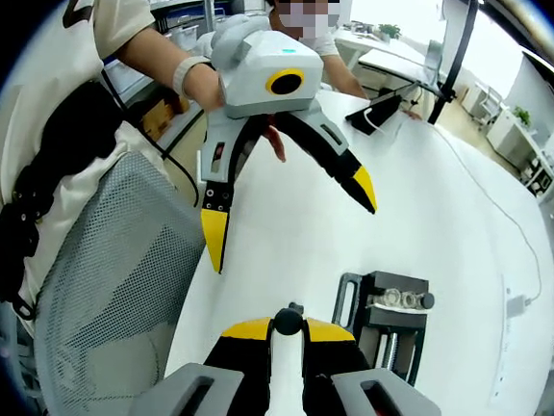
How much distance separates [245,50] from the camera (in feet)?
0.34

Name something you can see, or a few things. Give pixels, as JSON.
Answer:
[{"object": "grey mesh chair", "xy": [110, 296]}]

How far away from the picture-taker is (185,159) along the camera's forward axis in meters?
1.45

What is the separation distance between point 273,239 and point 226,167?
143mm

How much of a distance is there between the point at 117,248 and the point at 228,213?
6.18 inches

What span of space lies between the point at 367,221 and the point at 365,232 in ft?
0.06

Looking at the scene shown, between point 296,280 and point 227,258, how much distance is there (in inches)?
3.70

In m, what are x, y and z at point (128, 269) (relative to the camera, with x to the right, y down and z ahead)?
(-0.182, 0.070, 0.191)

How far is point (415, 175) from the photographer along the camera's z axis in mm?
336

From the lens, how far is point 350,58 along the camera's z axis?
1.49 meters

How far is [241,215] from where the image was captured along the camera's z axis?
0.29 metres

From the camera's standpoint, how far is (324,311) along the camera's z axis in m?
0.22

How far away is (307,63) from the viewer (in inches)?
4.42

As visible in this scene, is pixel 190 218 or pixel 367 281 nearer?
pixel 367 281

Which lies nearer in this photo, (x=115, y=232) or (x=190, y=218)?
(x=115, y=232)

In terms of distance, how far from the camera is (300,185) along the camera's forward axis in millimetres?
319

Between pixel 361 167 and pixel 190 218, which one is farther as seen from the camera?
pixel 190 218

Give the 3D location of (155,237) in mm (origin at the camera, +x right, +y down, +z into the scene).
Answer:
(-155, 35, 224)
